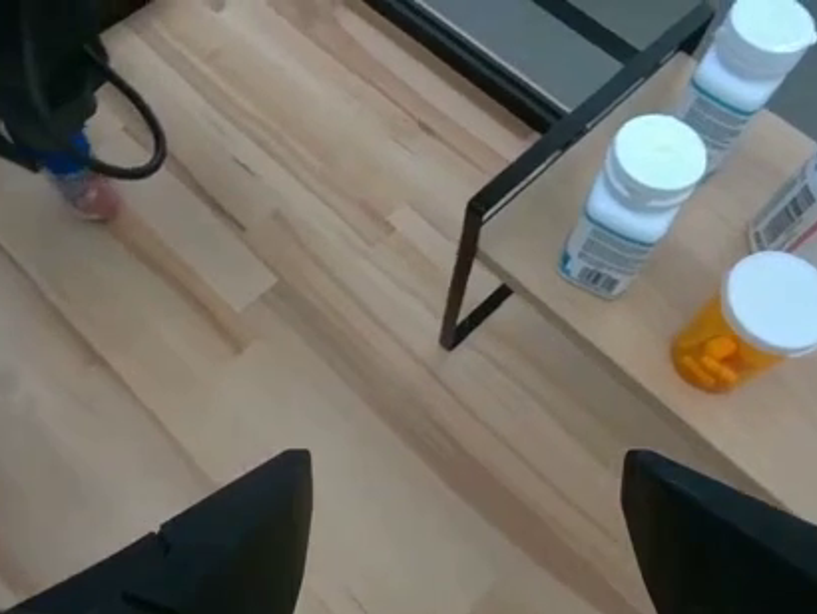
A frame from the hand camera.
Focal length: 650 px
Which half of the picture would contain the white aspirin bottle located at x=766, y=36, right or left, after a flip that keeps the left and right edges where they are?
right

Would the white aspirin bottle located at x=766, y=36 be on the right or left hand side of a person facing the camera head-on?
left

